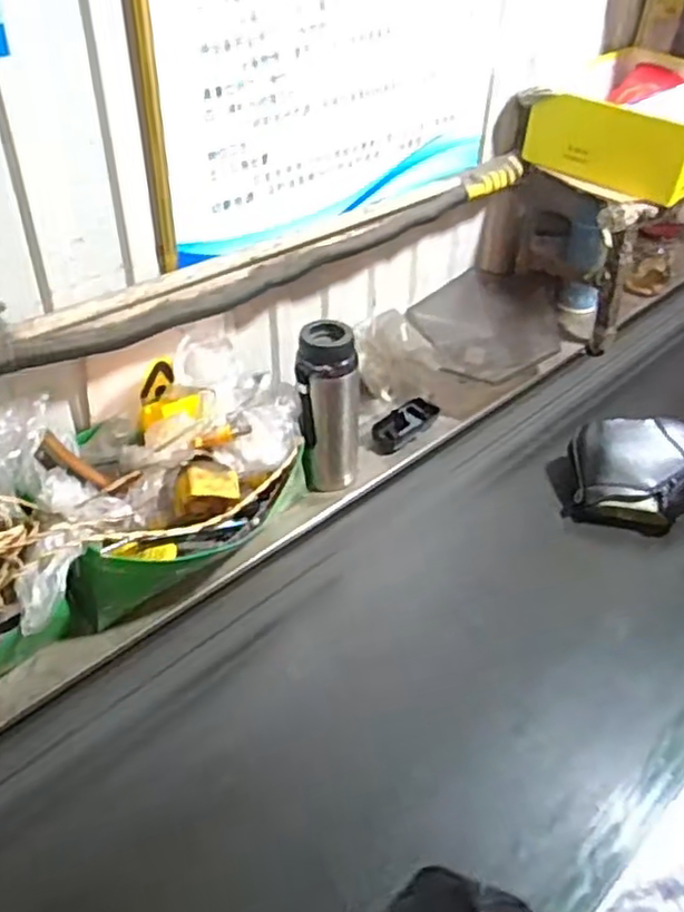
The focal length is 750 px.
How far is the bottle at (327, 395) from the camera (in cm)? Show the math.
Edges: (327, 319), (327, 493)
Actual size ~ 25.0 cm
Size in pixels = 493 - 319 = 174 px
Distance = focal length * actual size / size in pixels = 750 * 25.0 / 174 = 107.8 cm
